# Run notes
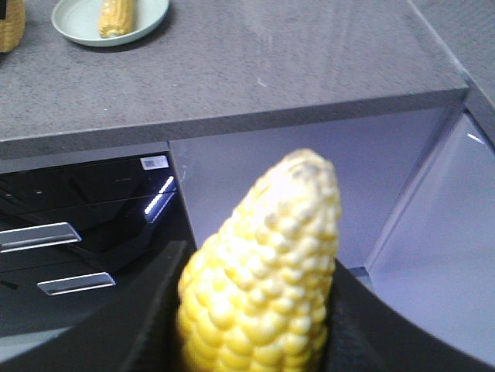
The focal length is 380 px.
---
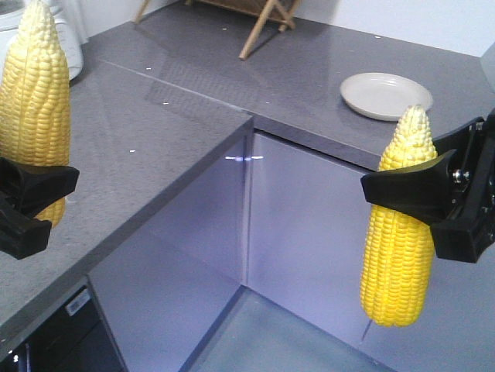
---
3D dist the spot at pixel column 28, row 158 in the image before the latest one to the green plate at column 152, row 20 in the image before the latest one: 0.322 m.
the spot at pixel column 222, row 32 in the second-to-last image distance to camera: 0.684 m.
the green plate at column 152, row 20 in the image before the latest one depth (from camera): 0.706 m.
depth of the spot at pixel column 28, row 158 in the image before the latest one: 0.611 m.
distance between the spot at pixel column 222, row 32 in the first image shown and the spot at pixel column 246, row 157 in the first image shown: 0.227 m.
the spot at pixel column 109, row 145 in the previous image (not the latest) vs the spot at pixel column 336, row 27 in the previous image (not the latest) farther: The spot at pixel column 336, row 27 in the previous image (not the latest).
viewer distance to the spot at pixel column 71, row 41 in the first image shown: 0.658 m.
